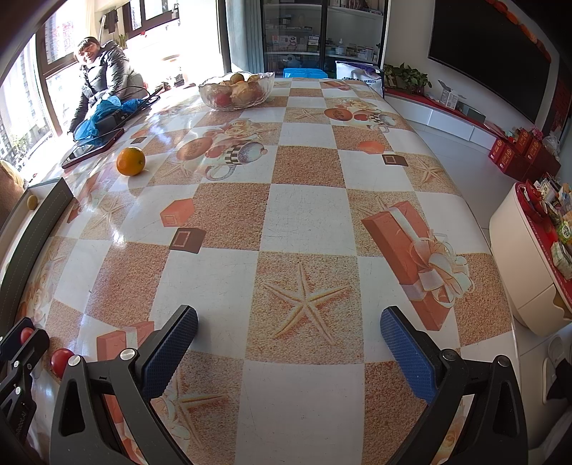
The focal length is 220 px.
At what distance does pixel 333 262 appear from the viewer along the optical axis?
132 mm

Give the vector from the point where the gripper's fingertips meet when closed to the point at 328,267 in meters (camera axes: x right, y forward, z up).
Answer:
(0.023, 0.001, 0.023)

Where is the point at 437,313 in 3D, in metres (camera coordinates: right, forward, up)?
(0.091, 0.107, -0.042)

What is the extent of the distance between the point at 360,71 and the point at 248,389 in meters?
1.692

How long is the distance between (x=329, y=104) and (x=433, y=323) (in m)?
0.336

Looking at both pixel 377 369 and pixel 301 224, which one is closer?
pixel 377 369

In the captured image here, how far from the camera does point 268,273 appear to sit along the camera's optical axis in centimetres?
12.8

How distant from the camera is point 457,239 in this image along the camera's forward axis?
137 millimetres

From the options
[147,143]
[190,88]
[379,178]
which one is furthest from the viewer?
[190,88]

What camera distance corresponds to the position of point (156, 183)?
0.594 ft

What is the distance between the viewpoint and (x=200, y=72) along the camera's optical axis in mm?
959

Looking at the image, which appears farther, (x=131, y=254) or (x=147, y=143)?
(x=147, y=143)

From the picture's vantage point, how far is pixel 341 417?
0.080m

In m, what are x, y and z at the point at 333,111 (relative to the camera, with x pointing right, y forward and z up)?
(0.066, 0.276, 0.194)

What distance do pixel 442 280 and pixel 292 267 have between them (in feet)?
0.333

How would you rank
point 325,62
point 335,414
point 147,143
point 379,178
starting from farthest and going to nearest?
point 325,62
point 147,143
point 379,178
point 335,414

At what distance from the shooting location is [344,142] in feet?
0.719

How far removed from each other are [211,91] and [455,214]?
344 mm

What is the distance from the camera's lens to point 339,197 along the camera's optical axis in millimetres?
165

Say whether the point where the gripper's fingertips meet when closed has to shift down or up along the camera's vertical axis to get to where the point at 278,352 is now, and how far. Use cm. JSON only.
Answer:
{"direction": "down", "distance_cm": 1.8}

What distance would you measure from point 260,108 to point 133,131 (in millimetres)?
233

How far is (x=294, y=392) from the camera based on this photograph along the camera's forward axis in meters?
0.089

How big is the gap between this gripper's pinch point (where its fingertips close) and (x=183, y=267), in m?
0.072

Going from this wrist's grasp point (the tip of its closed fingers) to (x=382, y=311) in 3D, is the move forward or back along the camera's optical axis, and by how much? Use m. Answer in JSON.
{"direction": "back", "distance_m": 0.023}

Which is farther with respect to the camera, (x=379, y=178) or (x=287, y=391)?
(x=379, y=178)

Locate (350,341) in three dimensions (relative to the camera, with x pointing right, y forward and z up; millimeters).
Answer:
(32, 104, -51)

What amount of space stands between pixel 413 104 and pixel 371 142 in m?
1.779
